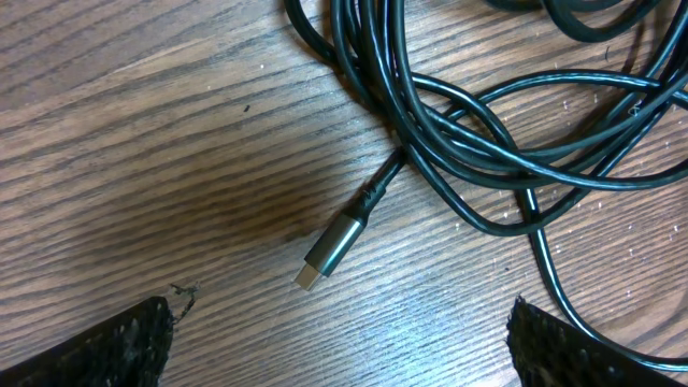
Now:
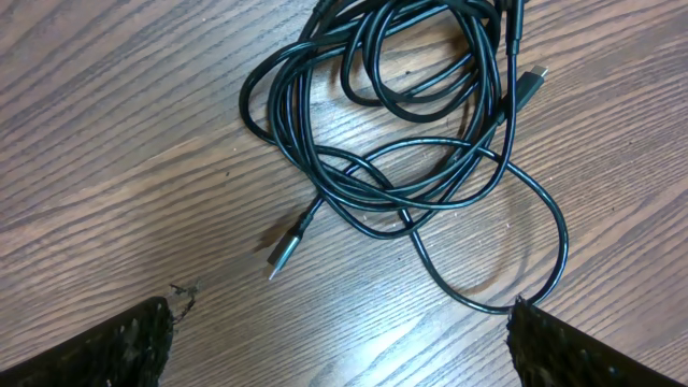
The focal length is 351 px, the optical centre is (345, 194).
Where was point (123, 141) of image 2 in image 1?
[70, 34]
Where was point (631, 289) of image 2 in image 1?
out of view
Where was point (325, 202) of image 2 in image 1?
[405, 168]
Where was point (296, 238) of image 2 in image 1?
[357, 223]
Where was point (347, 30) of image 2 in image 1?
out of view
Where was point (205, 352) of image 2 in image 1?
out of view
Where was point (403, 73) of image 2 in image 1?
out of view
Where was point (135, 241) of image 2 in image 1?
[86, 211]
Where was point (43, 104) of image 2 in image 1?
out of view
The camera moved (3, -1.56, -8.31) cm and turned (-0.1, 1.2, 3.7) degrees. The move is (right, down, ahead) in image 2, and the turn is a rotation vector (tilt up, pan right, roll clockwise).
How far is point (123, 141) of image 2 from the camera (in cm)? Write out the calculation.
Match in image 1: (70, 34)
Lens distortion: small
With the camera's turn undone = (70, 34) rotated by (0.1, -1.2, -3.7) degrees = (48, 49)
Parallax in y = 49 − 141 = -92 px
Pixels from centre = 49 − 194 = -145 px
Depth = (focal length × move down − pixels from centre × move ahead) ÷ parallax = (351 × (-1.56) − (-145) × (-8.31)) ÷ (-92) = (-547.56 − 1204.95) ÷ (-92) = -1752.51 ÷ (-92) = 19.0 cm
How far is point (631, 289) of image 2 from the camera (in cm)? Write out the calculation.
Match in image 1: out of view, so can't triangulate
Depth ≈ 25.9 cm
